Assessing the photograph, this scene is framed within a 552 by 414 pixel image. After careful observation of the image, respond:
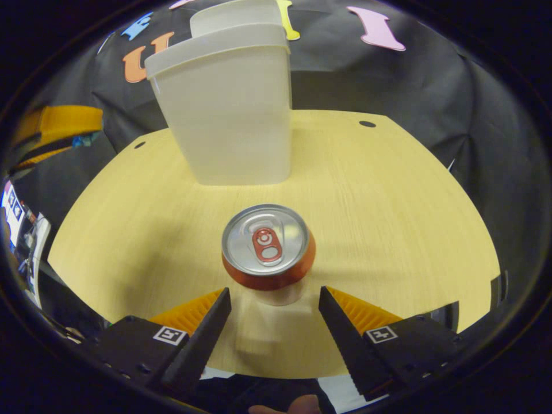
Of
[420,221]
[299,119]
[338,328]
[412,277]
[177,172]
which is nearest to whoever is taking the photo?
[338,328]

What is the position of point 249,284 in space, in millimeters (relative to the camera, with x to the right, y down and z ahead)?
(-16, 53, 100)

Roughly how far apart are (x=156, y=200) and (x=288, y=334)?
33.2 centimetres

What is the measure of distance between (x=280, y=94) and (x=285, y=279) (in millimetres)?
224

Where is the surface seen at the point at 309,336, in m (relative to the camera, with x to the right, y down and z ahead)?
(0.034, 0.148, 0.140)

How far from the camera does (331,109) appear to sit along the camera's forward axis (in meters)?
0.571

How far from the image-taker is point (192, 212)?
271mm

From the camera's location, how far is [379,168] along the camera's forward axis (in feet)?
1.018

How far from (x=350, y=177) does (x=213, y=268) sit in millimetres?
268

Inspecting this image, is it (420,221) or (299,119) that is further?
(299,119)

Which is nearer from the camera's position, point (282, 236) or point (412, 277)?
point (282, 236)

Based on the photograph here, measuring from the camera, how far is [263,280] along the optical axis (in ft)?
0.319

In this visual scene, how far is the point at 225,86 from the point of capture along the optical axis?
0.555 feet

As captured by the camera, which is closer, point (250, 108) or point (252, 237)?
point (252, 237)

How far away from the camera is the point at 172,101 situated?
0.585 ft

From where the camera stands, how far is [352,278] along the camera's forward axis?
0.591ft

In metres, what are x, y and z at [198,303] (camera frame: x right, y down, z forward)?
(-0.057, 0.080, 0.108)

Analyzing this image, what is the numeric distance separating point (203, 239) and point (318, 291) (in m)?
0.168

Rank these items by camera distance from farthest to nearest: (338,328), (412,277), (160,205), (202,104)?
(160,205)
(202,104)
(412,277)
(338,328)

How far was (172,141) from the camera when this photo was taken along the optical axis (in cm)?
50.4

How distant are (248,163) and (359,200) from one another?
18.2 centimetres

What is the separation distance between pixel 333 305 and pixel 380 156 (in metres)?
0.365

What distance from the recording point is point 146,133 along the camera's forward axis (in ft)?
2.223
